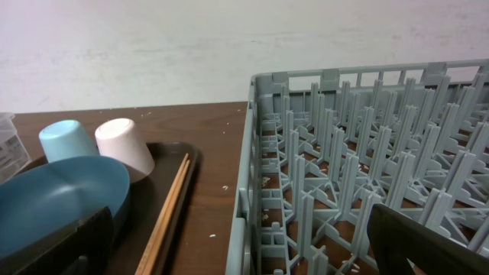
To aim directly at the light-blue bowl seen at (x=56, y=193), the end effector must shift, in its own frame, down.
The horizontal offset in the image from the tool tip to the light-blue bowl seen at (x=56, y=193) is 27 centimetres to the left.
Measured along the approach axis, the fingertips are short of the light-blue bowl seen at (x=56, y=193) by 21 centimetres.
